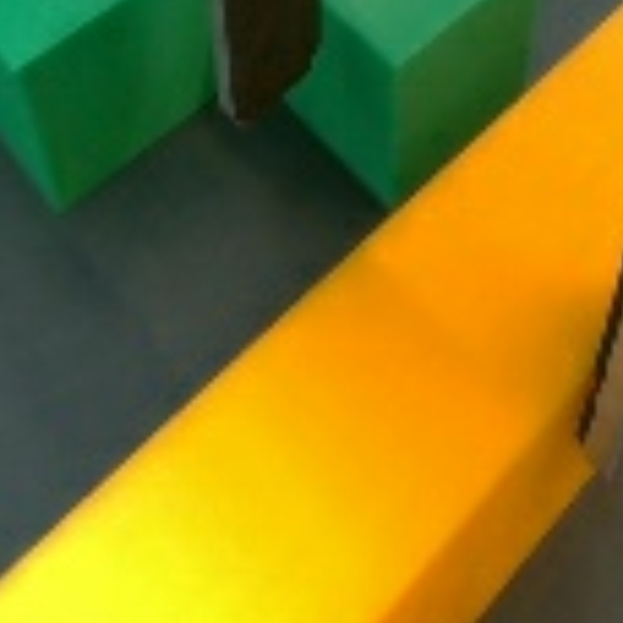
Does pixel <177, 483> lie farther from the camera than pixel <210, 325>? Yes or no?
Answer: No
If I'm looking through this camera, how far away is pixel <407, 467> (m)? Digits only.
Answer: 0.117
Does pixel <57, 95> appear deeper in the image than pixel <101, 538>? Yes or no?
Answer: Yes
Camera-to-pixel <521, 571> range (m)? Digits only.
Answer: 0.148
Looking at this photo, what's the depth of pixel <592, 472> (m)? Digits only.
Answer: 0.151
